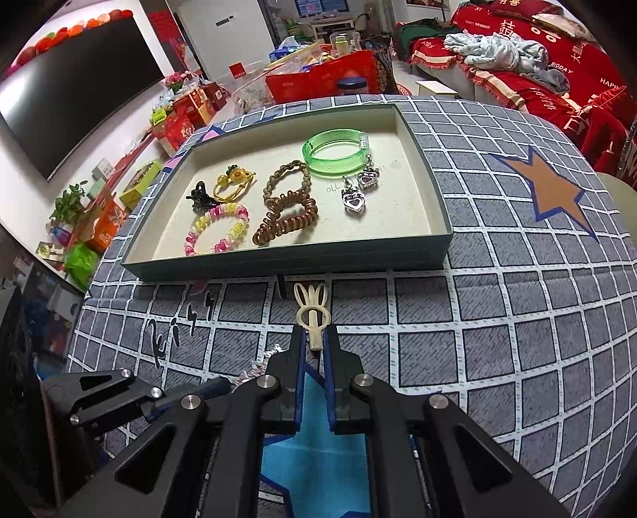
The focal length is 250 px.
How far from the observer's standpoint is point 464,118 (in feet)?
0.837

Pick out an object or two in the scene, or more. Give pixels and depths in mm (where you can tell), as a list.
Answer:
- orange star (557,191)
- green bangle (334,153)
- dark TV (79,107)
- pastel bead bracelet (216,233)
- cream hair clip (312,309): 145 mm
- dark green tray (286,261): 165 mm

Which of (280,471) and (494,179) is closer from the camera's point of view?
(280,471)

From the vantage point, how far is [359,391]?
0.075 m

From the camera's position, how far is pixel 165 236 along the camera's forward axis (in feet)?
0.825

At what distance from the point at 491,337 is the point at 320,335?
0.112 m

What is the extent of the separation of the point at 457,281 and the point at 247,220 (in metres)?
0.180

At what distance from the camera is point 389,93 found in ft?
2.271

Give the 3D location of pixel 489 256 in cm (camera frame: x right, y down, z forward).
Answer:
(13.5, -1.2, 15.1)

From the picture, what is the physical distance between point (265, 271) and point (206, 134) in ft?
1.278

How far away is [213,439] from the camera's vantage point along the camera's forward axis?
64mm

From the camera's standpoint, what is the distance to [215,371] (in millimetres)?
156

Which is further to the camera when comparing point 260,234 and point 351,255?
point 260,234

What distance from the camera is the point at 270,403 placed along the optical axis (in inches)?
2.81

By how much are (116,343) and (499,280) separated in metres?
0.356

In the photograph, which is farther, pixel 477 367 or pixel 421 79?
pixel 421 79

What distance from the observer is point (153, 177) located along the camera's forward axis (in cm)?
145.5

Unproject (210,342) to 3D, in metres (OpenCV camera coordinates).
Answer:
(-0.077, 0.053, 0.169)
